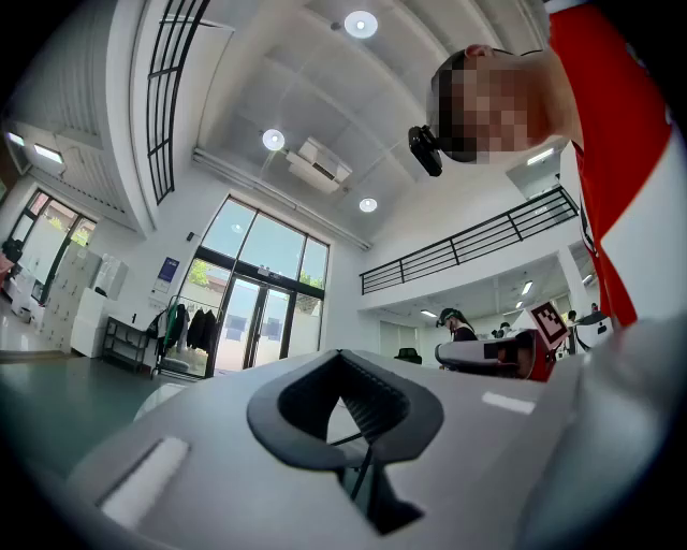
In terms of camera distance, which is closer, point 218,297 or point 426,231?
point 218,297

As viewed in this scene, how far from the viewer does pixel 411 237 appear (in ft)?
15.088

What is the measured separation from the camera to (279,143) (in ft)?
9.747

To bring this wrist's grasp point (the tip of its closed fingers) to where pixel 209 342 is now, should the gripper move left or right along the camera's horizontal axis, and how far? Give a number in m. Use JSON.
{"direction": "left", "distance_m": 2.255}

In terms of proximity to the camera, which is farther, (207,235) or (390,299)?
(390,299)

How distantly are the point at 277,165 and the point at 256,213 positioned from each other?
1574mm

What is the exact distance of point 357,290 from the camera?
5463mm

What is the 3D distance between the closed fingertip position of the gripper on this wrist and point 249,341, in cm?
391.0

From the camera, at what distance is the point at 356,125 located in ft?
10.976

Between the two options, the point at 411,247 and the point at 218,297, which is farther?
the point at 411,247

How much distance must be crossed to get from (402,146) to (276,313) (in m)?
5.789

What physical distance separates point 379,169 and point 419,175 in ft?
4.815

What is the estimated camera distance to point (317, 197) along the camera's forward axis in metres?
5.245

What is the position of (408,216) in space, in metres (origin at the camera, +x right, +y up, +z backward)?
(2.242, 1.814, -4.921)

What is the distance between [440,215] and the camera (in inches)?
158.75

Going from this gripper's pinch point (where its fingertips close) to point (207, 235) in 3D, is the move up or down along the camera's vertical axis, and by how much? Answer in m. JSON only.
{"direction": "up", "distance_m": 0.887}

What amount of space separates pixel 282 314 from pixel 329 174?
3.546 meters

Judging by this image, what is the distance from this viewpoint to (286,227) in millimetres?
4735

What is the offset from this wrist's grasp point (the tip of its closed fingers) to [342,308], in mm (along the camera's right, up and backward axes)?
(86, -1070, -4725)

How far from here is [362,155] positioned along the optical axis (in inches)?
162.37

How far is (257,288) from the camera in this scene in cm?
362.8

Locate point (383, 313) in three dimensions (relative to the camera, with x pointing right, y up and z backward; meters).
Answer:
(1.706, -1.608, -6.076)

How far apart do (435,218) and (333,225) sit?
10.080 feet

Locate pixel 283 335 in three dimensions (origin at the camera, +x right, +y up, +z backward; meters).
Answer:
(-1.355, -1.553, -3.675)

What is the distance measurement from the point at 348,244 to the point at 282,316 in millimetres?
3391
